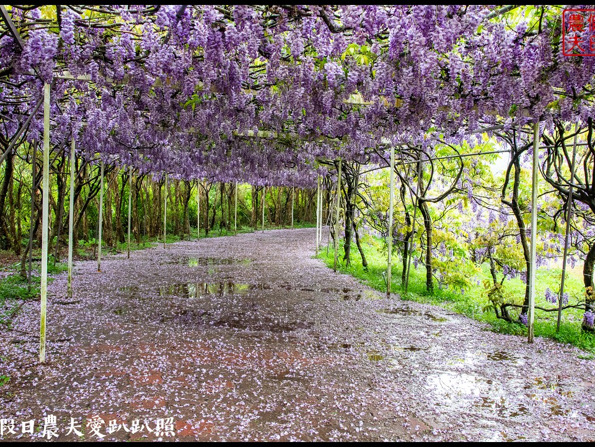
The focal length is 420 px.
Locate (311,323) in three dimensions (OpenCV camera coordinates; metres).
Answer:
(0.16, 1.11, 4.73)

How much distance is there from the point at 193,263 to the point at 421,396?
7.29 meters

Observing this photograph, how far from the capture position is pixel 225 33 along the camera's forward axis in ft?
10.6

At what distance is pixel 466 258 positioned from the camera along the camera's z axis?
20.2 ft

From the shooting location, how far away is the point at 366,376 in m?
3.21

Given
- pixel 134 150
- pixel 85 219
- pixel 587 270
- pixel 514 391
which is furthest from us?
pixel 85 219

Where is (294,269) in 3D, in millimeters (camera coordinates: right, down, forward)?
(-68, 959, 8837)

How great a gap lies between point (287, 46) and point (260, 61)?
2.22 ft

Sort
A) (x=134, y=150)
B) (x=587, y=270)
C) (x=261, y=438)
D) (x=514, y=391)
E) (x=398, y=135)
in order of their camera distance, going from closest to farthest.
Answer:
1. (x=261, y=438)
2. (x=514, y=391)
3. (x=587, y=270)
4. (x=398, y=135)
5. (x=134, y=150)

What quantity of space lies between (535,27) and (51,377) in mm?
4351

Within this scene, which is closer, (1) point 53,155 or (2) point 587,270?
(2) point 587,270

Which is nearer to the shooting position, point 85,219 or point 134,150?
point 134,150

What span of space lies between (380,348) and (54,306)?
3.87 meters

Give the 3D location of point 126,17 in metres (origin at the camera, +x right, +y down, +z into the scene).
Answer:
(-1.20, -1.45, 3.01)

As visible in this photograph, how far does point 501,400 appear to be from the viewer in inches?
112

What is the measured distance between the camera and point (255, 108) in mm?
5611

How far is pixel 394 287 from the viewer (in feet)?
22.6

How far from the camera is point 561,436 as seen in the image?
2.38m

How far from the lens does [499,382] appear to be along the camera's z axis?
315 centimetres

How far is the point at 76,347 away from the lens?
3.71 m

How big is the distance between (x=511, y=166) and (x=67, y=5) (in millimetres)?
4575

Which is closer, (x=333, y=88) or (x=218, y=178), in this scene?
(x=333, y=88)

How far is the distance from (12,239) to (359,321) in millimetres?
6980
